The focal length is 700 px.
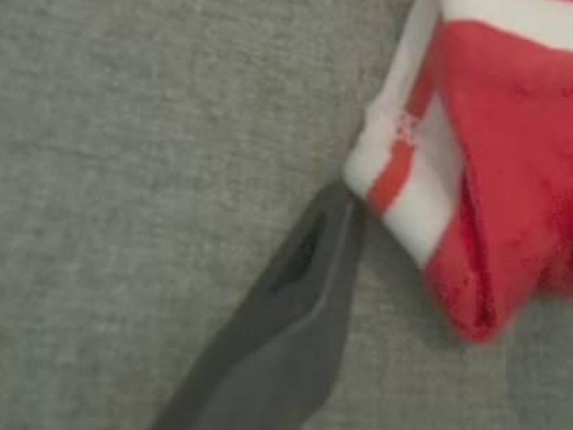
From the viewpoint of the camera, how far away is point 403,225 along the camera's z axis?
0.097 metres

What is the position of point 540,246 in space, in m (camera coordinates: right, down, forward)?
(0.037, 0.005, 0.097)

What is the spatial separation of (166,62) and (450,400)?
0.060m

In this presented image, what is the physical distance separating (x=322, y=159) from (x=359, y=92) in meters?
0.013

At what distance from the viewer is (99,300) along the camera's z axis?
8.9cm

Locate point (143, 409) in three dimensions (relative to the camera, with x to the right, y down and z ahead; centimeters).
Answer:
(-1.5, 2.2, 8.7)

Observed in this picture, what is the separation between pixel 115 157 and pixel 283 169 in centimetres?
2.1

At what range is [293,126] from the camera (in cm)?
10.1

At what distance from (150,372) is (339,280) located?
0.078 ft

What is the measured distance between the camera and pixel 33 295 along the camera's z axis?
0.088 metres

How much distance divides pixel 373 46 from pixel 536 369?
0.180 feet

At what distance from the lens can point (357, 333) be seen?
0.094 m

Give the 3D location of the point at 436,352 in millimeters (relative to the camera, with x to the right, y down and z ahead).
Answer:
(21, 19, 96)

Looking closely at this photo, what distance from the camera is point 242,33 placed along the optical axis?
103 mm

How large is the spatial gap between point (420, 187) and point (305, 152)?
0.017 meters

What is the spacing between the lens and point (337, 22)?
0.354ft

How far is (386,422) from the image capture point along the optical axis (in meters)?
0.091

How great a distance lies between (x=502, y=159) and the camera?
0.099 metres
